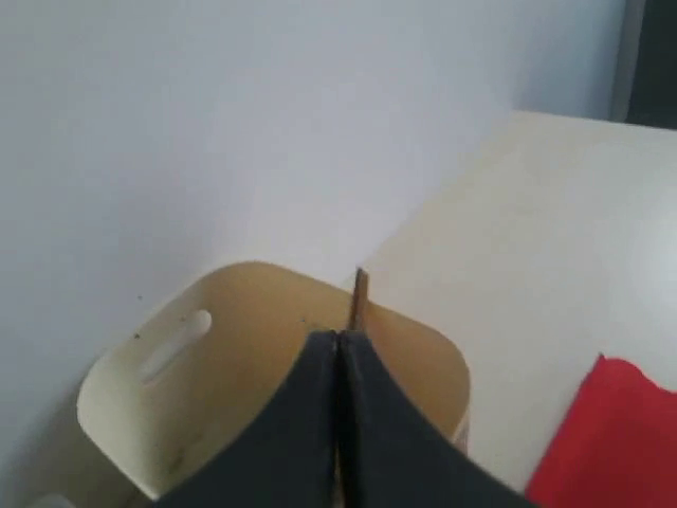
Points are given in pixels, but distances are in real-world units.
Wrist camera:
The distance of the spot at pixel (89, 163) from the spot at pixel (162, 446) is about 247 millimeters.
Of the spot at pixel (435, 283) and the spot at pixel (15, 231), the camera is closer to the spot at pixel (15, 231).
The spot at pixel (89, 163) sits 326 millimeters from the camera.
